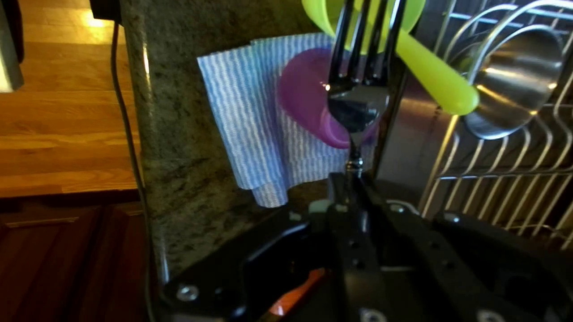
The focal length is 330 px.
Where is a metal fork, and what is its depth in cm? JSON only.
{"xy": [359, 96], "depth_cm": 16.0}
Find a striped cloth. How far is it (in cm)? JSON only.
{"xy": [279, 158], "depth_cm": 33.4}
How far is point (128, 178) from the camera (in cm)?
134.8
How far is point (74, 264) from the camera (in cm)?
96.7
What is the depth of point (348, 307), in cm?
7.1
